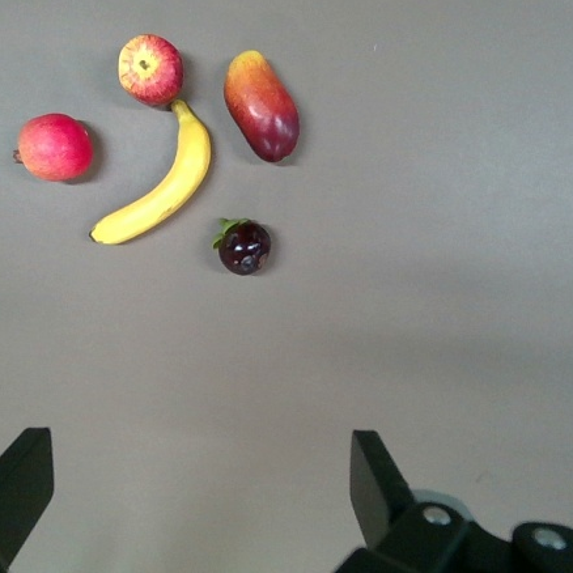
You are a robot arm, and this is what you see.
The span of the apple near (148, 56) from edge to edge is 7 cm.
The distance between the lens and the banana near (160, 203) is 57 cm.
Measured along its longest side, the mango near (259, 102) is about 12 cm.
The physical width of the dark maroon round fruit near (242, 245) comes out to 6 cm.
